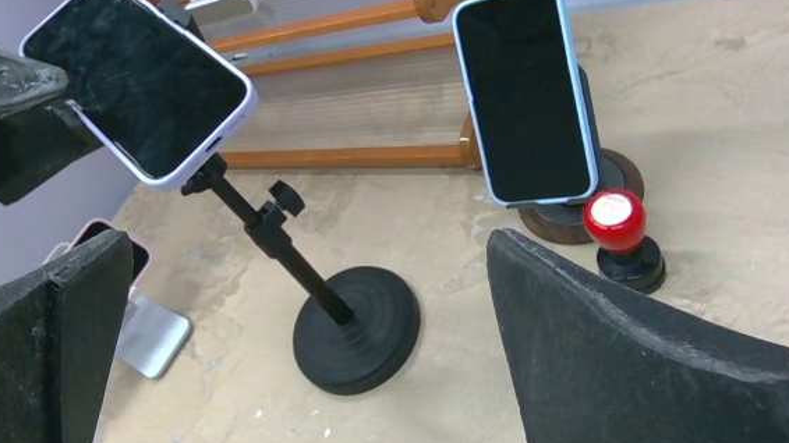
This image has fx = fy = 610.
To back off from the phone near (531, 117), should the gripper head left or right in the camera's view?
left
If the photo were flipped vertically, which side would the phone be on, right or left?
right
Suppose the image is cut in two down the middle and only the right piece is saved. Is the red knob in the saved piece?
yes
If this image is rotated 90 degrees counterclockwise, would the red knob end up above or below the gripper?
above
